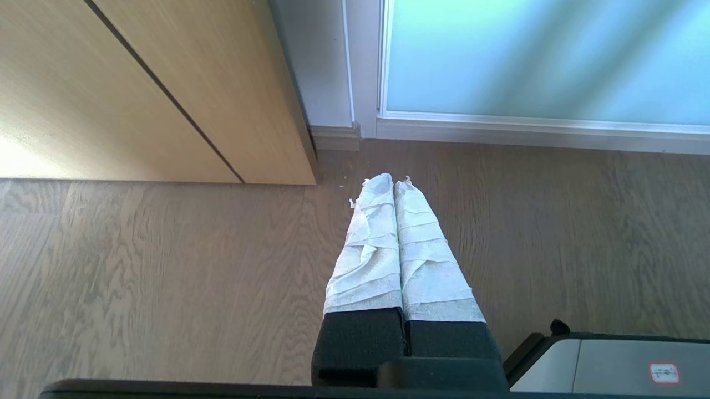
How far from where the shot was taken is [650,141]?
0.776m

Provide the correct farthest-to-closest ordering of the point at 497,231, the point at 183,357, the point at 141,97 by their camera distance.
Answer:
the point at 497,231 → the point at 183,357 → the point at 141,97

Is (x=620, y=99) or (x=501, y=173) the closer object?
(x=620, y=99)

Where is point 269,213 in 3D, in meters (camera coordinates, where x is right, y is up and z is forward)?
(-0.186, -0.018, 0.764)

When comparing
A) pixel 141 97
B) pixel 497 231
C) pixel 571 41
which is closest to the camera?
pixel 141 97

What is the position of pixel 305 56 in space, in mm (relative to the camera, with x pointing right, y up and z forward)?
(-80, 231, 560)

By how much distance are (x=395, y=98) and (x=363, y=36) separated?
0.194 m

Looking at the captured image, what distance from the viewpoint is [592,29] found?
519mm

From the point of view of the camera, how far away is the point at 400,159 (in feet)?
2.658

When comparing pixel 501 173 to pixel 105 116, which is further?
pixel 501 173

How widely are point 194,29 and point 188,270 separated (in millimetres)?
503

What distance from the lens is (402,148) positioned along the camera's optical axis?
819mm

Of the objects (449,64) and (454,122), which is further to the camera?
(454,122)

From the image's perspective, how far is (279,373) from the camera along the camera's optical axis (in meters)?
0.658

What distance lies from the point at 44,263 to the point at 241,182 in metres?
0.436

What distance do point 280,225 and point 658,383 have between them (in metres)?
0.633

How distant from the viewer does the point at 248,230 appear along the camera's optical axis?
0.751 meters

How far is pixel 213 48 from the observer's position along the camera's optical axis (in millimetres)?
393

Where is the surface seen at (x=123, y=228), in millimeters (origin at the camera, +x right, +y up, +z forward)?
(-489, -49, 752)

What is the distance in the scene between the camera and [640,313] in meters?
0.697

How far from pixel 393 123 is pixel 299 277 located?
14.82 inches

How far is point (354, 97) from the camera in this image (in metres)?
0.674

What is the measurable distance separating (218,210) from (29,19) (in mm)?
449
